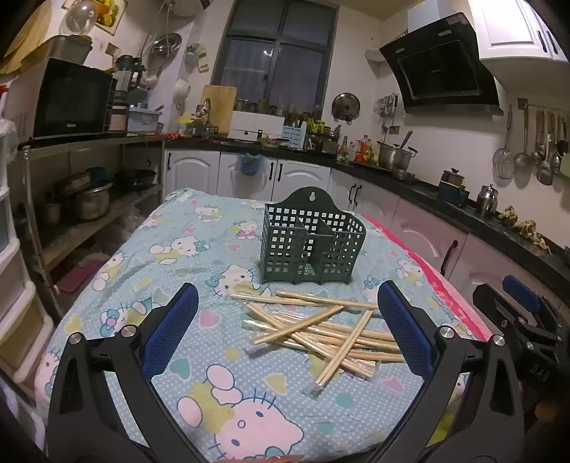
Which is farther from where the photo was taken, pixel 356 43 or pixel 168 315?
pixel 356 43

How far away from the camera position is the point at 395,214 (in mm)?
865

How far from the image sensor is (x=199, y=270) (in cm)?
35.9

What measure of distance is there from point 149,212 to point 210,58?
153.8 cm

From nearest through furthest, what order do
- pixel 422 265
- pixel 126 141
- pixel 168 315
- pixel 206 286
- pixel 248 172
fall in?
pixel 168 315 → pixel 206 286 → pixel 422 265 → pixel 126 141 → pixel 248 172

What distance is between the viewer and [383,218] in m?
0.954

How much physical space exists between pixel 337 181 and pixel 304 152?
1.689 ft

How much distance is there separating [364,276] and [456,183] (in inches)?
38.70

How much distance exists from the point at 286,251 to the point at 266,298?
84mm

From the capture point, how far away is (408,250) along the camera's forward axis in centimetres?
60.0

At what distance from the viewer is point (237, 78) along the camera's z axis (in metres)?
1.832

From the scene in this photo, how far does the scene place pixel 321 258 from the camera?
38.3 centimetres

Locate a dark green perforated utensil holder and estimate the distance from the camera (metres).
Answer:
[314,246], 0.380 metres

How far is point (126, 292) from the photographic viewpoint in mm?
263

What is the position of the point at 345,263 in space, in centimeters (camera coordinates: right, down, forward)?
(11.5, 7.0, 39.9)

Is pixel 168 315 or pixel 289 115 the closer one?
pixel 168 315

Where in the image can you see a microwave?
[71, 100]

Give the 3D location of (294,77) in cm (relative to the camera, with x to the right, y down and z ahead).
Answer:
(9.9, -152.8, 187.5)

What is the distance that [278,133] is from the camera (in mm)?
1945

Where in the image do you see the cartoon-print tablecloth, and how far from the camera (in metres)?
(200, 256), 0.407 metres
